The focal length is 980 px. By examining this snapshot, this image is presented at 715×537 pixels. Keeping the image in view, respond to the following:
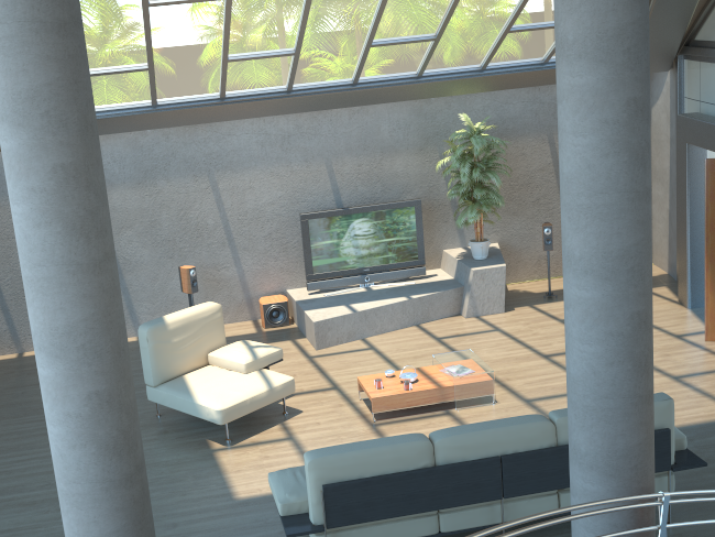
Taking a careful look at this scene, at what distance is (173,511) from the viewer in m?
7.85

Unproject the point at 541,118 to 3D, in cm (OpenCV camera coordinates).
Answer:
(243, -199, 1307)

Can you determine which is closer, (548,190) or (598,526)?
(598,526)

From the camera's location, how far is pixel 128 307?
40.6ft

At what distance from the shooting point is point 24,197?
366cm

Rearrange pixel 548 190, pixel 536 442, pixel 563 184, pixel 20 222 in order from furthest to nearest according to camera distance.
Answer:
1. pixel 548 190
2. pixel 536 442
3. pixel 563 184
4. pixel 20 222

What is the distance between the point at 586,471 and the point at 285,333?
7.82m

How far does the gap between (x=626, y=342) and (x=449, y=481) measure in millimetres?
2657

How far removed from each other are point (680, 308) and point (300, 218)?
15.4 feet

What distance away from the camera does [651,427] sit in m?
4.52

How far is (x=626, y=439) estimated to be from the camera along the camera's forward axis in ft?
14.6

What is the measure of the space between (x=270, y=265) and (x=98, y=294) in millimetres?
8891

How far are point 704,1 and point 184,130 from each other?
6.18 metres

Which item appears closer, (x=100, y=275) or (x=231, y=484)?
(x=100, y=275)

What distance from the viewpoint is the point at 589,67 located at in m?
4.07

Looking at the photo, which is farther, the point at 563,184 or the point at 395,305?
the point at 395,305

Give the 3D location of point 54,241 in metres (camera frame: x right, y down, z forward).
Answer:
(-1.17, -0.10, 3.68)

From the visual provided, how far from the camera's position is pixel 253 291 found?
12713 mm

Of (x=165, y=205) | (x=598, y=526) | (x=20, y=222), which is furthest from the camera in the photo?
(x=165, y=205)

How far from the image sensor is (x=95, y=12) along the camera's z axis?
8646 millimetres

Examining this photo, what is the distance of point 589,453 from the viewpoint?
452 cm

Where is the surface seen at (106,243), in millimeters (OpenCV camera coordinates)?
(-999, -98, 3821)

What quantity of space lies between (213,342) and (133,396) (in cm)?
598
